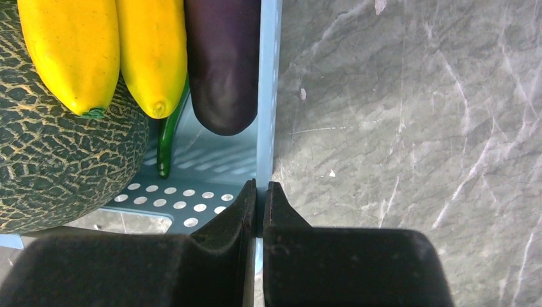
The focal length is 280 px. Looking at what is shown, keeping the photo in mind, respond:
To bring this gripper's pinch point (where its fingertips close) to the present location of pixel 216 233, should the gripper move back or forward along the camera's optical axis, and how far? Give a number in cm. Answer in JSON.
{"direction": "back", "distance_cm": 7.1}

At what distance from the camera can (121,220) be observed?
25.4cm

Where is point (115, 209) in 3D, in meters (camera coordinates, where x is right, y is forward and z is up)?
(-0.106, 0.182, -0.038)

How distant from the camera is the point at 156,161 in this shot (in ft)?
0.698

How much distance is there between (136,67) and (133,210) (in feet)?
0.335

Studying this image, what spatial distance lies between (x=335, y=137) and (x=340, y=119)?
0.014 m

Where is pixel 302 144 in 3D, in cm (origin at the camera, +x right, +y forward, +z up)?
(2.1, 21.6, 0.6)

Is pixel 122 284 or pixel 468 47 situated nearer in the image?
pixel 122 284

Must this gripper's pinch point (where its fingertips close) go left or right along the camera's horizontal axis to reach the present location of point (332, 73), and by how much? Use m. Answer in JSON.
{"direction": "right", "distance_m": 0.045}

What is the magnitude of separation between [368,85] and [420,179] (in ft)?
0.285

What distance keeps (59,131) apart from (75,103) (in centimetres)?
2.0

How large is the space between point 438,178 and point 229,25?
19.0 centimetres

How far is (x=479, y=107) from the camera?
0.196 metres

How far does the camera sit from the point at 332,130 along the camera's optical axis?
21.0cm

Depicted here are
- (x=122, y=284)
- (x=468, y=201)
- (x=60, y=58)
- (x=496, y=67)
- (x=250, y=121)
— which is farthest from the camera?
(x=468, y=201)

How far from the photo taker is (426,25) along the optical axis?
18.1 cm

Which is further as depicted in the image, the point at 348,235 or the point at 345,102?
the point at 345,102

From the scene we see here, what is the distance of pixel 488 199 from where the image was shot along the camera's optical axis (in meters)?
0.219

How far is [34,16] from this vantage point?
0.098m

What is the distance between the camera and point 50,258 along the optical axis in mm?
32

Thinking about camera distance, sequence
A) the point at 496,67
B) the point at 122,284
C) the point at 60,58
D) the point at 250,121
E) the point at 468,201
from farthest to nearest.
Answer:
the point at 468,201
the point at 496,67
the point at 250,121
the point at 60,58
the point at 122,284

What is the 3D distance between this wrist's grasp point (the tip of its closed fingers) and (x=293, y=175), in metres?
0.078

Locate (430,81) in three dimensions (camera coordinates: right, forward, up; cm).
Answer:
(10.8, 19.3, 4.9)

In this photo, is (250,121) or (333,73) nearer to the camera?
(250,121)

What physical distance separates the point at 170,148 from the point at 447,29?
8.28 inches

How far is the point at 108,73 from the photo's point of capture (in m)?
0.114

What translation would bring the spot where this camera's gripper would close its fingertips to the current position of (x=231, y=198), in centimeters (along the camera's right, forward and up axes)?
(-2.6, 5.2, -1.5)
